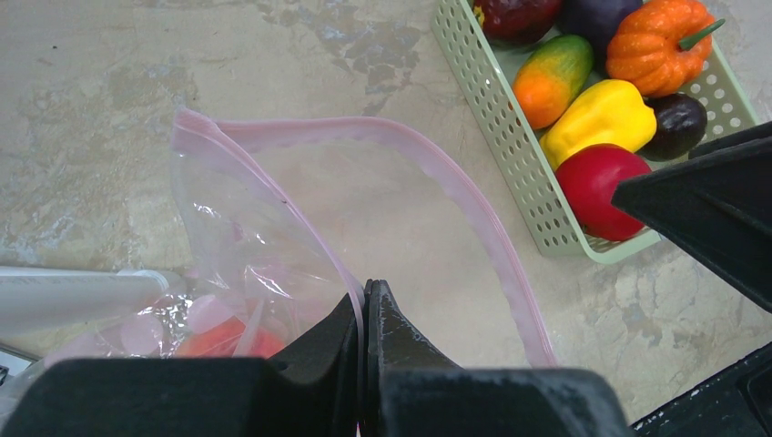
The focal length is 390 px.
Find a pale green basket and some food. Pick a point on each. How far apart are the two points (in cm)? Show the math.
Pale green basket: pixel (483, 64), depth ~ 32.6 cm
Food: pixel (660, 47), depth ~ 32.3 cm
Difference in the image plane ~ 14.8 cm
Depth difference = 32.6 - 32.3 = 0.3 cm
Distance = sqrt(difference in the image plane**2 + depth difference**2) = sqrt(14.8**2 + 0.3**2) = 14.8 cm
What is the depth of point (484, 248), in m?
0.374
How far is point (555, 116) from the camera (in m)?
0.351
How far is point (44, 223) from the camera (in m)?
0.321
